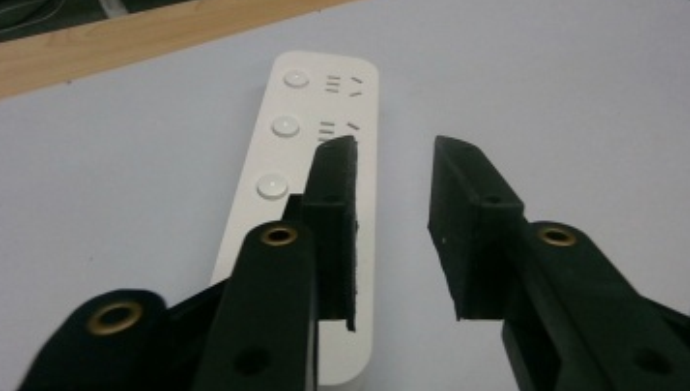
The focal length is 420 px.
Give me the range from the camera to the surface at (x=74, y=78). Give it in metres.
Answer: 0.314
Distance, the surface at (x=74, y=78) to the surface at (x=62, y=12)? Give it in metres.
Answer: 1.486
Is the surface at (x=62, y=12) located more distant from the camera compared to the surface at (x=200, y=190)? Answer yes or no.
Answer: Yes.
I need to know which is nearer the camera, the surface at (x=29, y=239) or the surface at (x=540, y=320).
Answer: surface at (x=540, y=320)
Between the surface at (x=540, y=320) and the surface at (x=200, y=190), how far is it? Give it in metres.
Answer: 0.204
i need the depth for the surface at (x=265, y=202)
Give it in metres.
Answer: 0.200
